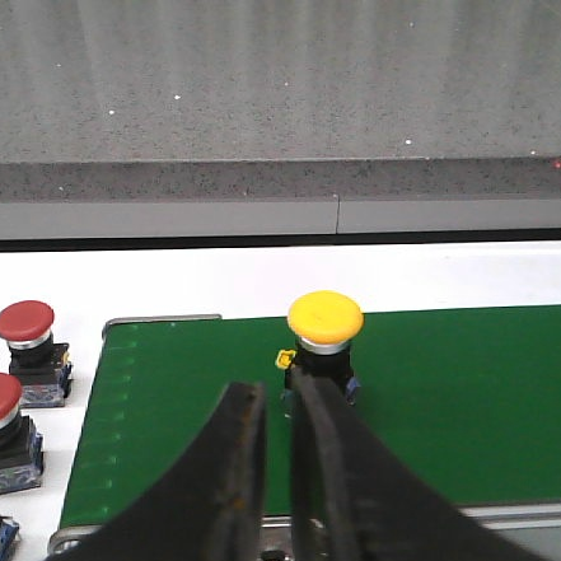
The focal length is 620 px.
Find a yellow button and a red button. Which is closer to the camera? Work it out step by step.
Yellow button: at (323, 317), depth ≈ 32.7 cm
Red button: at (24, 321), depth ≈ 41.2 cm
Comparison: 32.7 < 41.2
Closer: yellow button
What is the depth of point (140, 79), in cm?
72.2
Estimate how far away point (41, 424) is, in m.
0.438
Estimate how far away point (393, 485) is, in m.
0.078
